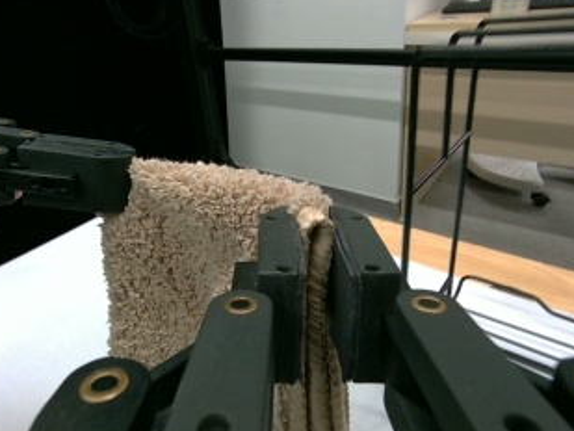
Question: Between pixel 65,149 and pixel 8,389, which is at greater depth?
(A) pixel 65,149
(B) pixel 8,389
Answer: B

Question: What's the distance to pixel 132,350 from the camera position?
(A) 12 cm
(B) 24 cm
(C) 17 cm
Answer: C

Question: What's the distance to pixel 156,147 from the camera position?
(A) 334 cm
(B) 169 cm
Answer: B

Question: What distance separates pixel 65,149 from pixel 214,376?
(A) 14 cm
(B) 26 cm
Answer: A

Question: camera to pixel 214,376 distance pls
(A) 5 cm
(B) 10 cm
Answer: A

Question: In this photo, does pixel 430,274 lie less than 21 cm from the point the shot was taken from?
(A) Yes
(B) No
Answer: B

